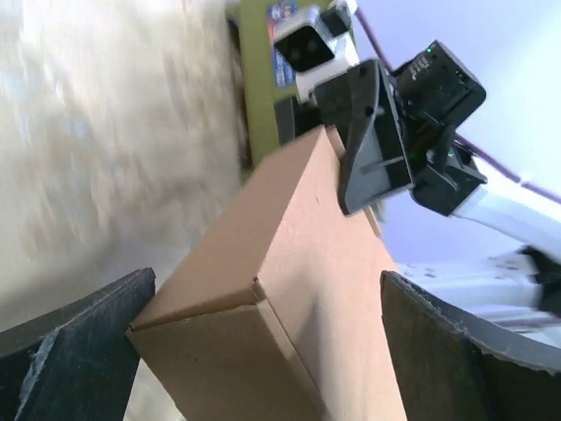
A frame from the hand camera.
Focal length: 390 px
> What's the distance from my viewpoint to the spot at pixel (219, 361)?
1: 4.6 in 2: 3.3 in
1: 4.6 in
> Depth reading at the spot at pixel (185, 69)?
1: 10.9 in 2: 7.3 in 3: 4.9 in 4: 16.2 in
4: 16.2 in
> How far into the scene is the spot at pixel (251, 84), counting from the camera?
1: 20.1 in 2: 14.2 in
1: 20.1 in
